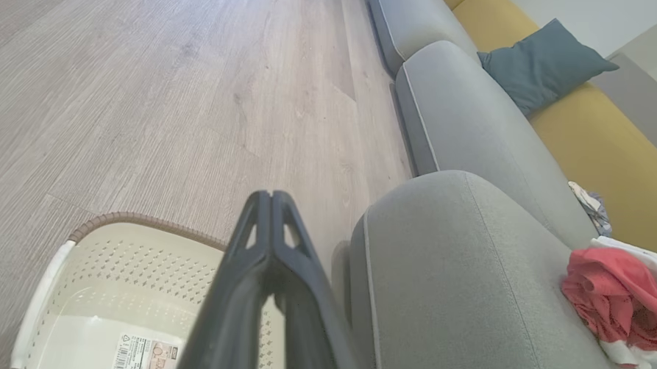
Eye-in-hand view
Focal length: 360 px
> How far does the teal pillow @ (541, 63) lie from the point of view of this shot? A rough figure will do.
183cm
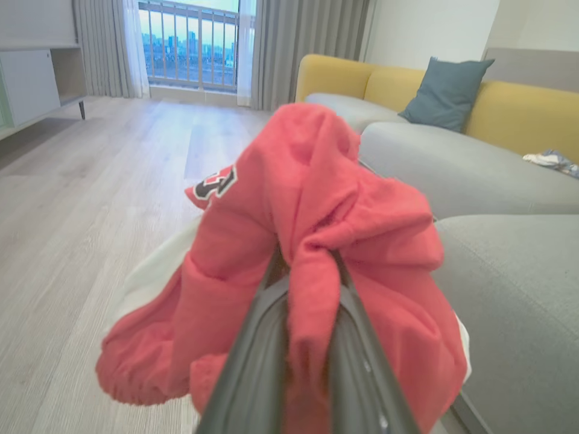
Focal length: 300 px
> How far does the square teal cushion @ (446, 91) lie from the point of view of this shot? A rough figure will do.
169cm
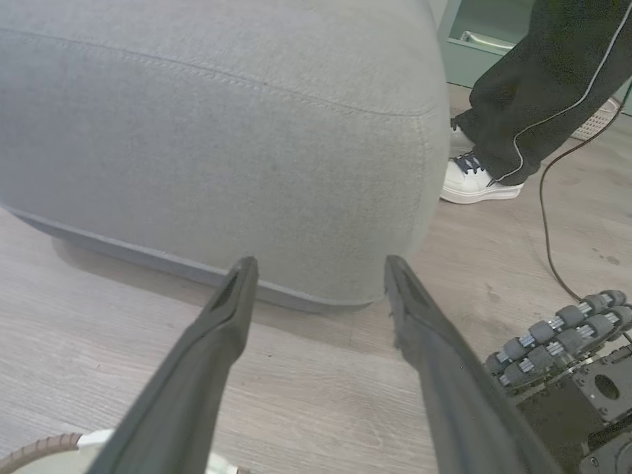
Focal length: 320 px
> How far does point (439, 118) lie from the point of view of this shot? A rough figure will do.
29cm
